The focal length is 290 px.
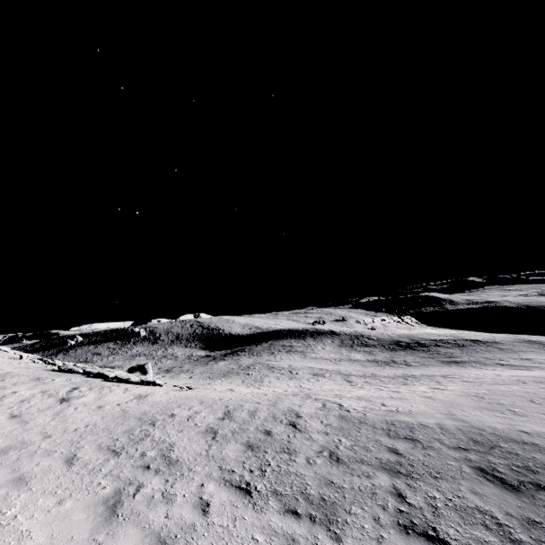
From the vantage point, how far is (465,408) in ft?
41.6

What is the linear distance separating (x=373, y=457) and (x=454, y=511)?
96.2 inches

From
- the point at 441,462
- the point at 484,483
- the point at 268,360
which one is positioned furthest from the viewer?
the point at 268,360

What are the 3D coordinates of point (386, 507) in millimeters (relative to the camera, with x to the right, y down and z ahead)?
(2556, 5341, 6395)

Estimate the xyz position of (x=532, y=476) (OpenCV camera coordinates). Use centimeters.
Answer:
(665, 528, 734)

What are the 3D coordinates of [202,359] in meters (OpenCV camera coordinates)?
(-17.22, 21.98, 69.88)

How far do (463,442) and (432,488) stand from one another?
9.97ft

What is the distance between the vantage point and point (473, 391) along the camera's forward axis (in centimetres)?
1693

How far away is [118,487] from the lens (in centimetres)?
680

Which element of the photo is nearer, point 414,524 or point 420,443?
point 414,524

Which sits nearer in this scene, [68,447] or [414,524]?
[414,524]

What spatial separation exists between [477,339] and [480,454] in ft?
202

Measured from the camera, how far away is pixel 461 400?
14176 mm

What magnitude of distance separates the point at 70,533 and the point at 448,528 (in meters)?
7.46

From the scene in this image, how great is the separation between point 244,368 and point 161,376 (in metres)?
12.1

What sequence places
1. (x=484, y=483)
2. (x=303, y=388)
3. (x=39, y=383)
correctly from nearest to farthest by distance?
(x=484, y=483) < (x=39, y=383) < (x=303, y=388)

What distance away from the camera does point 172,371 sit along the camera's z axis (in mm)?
49355

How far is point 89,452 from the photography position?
823 cm

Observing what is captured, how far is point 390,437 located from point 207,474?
6.05m

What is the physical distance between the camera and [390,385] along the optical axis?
24270 mm

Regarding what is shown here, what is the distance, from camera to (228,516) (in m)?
6.04

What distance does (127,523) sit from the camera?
5.74 metres

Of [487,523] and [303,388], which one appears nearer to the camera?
[487,523]
